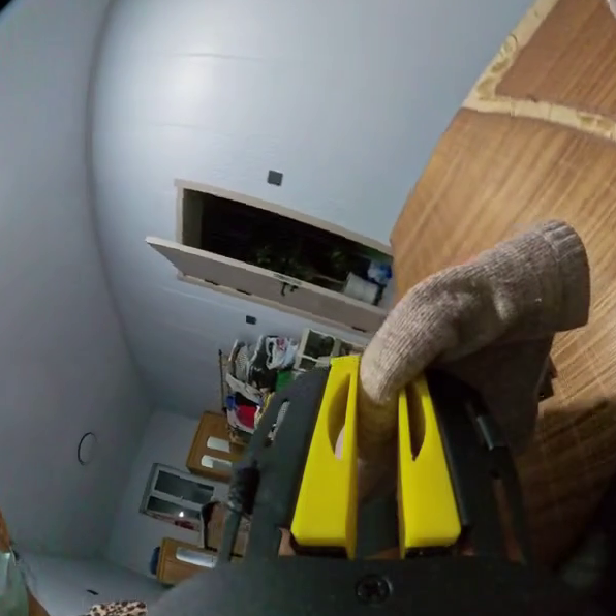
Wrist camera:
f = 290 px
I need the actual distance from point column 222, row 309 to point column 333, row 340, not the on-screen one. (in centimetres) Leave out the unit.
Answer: 144.0
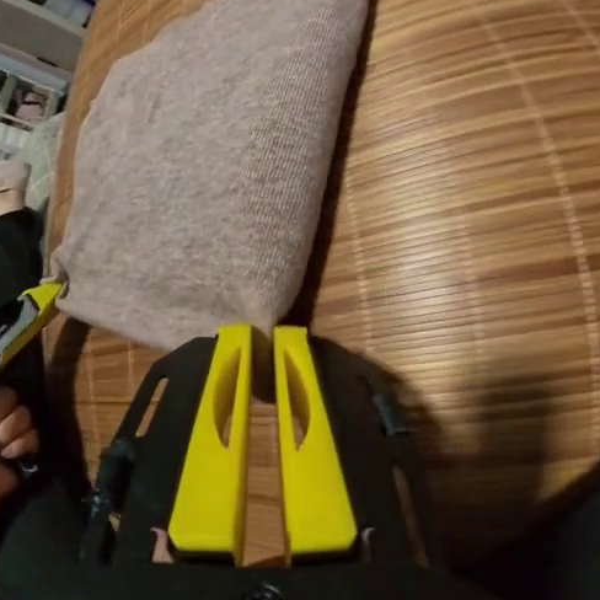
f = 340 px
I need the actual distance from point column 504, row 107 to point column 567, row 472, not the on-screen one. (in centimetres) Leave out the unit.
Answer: 21.6
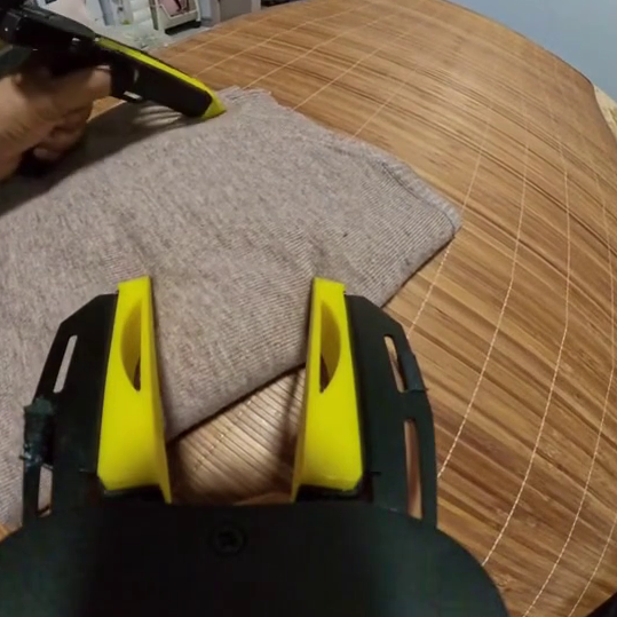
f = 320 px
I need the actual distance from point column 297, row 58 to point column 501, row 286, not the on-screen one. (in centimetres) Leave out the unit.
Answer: 42.0
